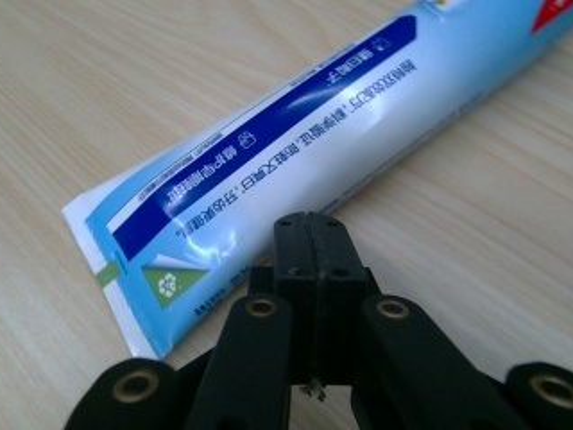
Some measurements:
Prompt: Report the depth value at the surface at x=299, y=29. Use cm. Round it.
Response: That's 16 centimetres.

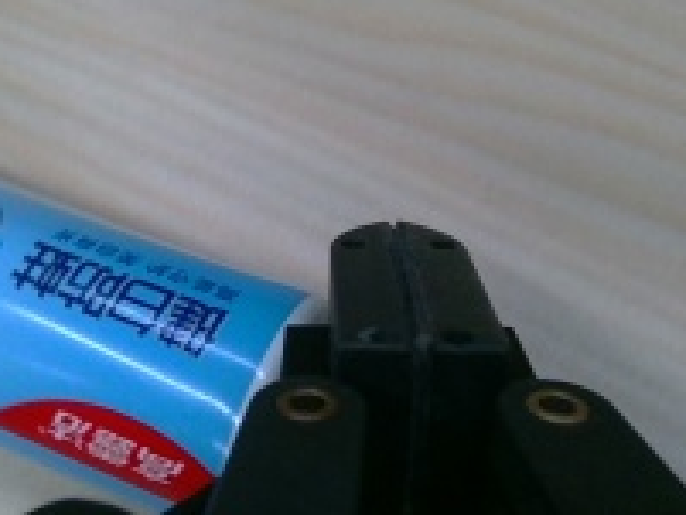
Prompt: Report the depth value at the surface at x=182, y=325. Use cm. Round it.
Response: That's 11 centimetres.

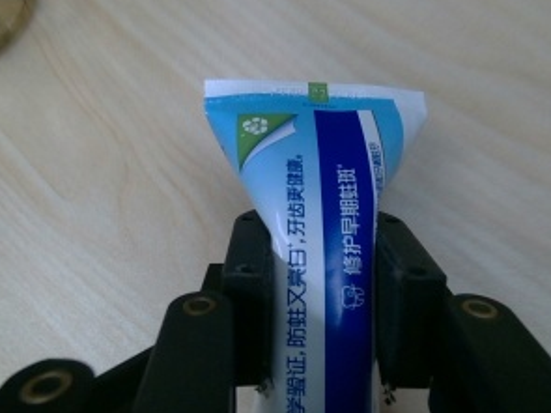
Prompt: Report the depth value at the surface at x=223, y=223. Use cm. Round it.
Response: That's 13 centimetres.

